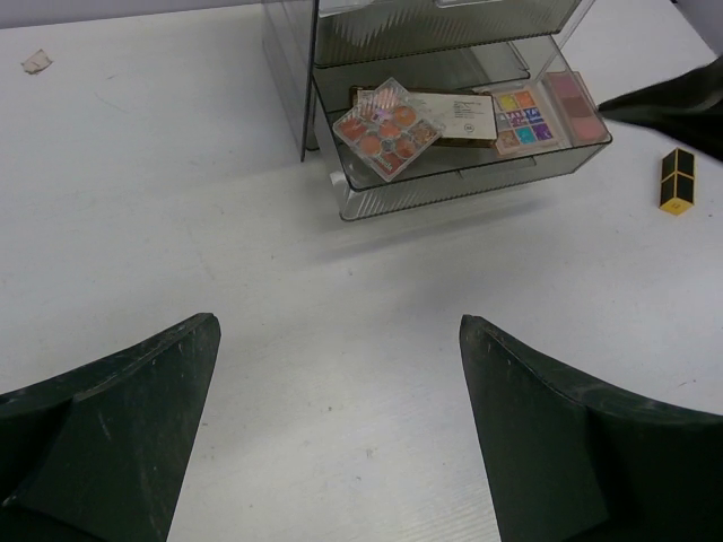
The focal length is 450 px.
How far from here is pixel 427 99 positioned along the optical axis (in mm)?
388

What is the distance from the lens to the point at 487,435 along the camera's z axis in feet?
0.39

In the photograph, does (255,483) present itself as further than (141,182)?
No

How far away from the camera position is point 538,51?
416 millimetres

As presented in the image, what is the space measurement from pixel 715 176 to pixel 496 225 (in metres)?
0.30

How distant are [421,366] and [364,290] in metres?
0.08

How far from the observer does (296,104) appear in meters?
0.40

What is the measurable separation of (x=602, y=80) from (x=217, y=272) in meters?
0.52

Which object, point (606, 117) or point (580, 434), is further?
point (606, 117)

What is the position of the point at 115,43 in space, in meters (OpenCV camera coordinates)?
(-0.246, -0.240, 0.455)

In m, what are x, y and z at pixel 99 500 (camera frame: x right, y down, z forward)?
(-0.048, 0.043, 0.084)

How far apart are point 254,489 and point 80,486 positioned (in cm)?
27.1

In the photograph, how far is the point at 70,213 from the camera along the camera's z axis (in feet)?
1.24

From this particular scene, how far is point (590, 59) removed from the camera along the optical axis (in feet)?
1.85

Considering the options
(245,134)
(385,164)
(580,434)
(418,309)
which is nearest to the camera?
(580,434)

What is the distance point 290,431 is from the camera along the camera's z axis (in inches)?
13.36

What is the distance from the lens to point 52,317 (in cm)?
34.4
